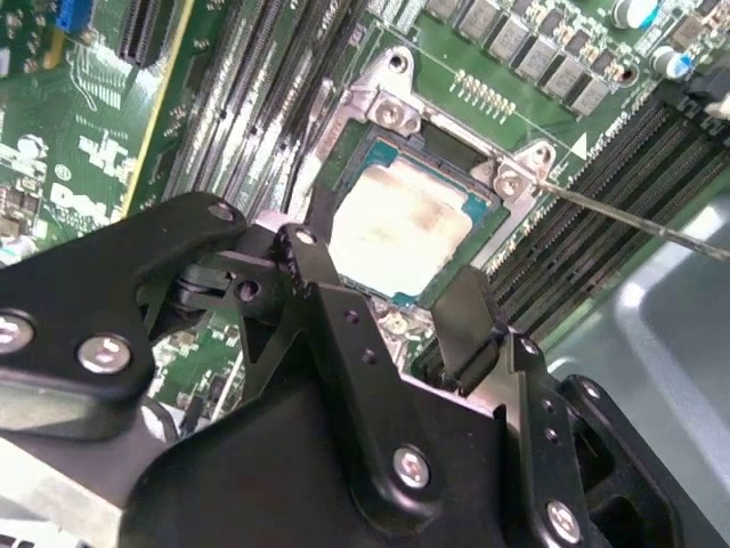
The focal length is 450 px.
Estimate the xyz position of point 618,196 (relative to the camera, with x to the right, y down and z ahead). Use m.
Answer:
(0.089, -0.026, 0.155)

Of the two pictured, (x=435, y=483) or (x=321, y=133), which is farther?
(x=321, y=133)

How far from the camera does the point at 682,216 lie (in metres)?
0.16

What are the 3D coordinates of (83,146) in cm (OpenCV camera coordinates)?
(-9.5, -4.2, 15.2)

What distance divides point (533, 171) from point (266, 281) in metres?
0.10

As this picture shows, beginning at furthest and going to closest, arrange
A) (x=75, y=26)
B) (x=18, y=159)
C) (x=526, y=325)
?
(x=526, y=325), (x=18, y=159), (x=75, y=26)

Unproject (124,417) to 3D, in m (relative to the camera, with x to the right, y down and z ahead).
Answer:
(-0.033, 0.020, 0.061)

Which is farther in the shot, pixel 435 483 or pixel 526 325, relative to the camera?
pixel 526 325

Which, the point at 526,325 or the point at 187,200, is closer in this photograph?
the point at 187,200

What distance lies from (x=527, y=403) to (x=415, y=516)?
0.04 m

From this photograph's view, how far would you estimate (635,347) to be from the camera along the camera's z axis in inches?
6.45

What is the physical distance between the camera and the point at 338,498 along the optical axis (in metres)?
0.06

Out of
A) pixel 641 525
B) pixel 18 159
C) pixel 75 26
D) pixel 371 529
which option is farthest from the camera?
pixel 18 159

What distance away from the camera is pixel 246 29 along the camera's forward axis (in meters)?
0.13

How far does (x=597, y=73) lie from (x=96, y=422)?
0.503ft

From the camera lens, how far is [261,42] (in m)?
0.13

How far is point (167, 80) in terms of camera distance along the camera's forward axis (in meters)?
0.11

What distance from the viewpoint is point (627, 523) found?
0.294 ft

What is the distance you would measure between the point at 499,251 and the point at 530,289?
0.02 meters

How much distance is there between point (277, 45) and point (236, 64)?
0.046 feet

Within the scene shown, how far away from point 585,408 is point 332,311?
6.7cm

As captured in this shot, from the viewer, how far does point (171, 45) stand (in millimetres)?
133

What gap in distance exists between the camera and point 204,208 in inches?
4.06
